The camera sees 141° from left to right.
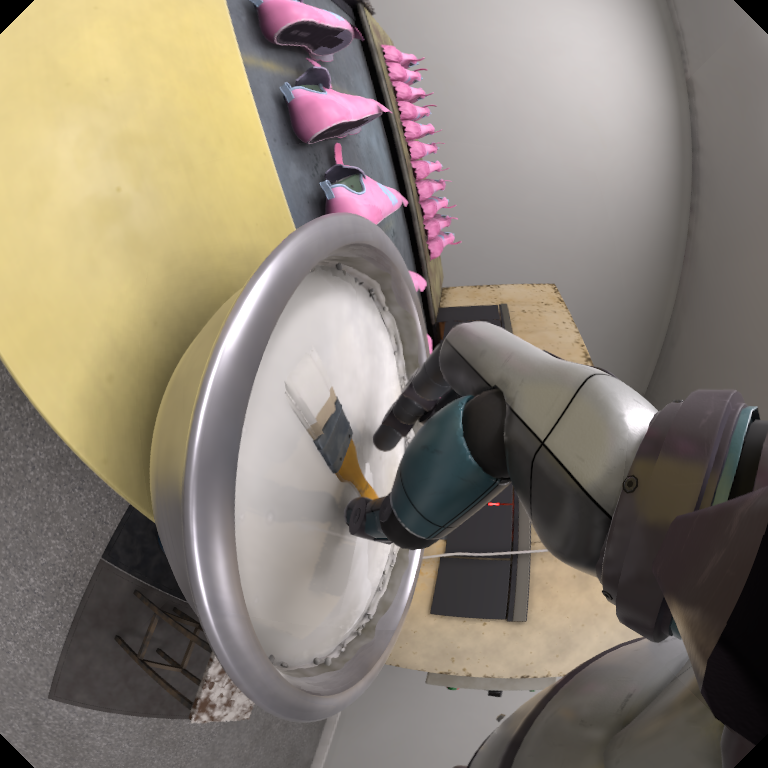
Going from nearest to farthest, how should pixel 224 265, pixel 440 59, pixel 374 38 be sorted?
1. pixel 224 265
2. pixel 374 38
3. pixel 440 59

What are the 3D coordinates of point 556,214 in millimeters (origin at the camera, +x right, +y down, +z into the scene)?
(1141, -1121, 1641)

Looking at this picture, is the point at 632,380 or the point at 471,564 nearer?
the point at 471,564

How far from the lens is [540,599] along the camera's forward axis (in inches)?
13.80

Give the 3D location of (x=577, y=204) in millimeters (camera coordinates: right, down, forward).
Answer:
(1271, -1179, 1544)

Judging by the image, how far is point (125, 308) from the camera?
11.1cm

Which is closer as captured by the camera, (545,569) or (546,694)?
(546,694)

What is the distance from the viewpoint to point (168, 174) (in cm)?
11.9

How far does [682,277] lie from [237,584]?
287.6 centimetres

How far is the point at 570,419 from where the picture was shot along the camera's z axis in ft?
0.227

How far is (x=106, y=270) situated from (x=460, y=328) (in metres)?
0.173

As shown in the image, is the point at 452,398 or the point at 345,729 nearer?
the point at 452,398

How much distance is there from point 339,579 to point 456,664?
320mm

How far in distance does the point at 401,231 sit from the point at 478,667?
2.985 ft

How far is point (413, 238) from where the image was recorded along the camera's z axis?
0.823 metres

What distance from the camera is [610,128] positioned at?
1.108 metres

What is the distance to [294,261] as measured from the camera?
0.094 m

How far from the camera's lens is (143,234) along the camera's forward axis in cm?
11.4

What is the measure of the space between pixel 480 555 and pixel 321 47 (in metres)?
0.806

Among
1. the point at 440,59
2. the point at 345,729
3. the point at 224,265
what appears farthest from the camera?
the point at 345,729

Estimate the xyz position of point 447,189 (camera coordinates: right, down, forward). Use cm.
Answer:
(41.3, -126.6, 173.8)

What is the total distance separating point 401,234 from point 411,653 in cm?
87.3

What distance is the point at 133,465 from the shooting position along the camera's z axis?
0.374 ft
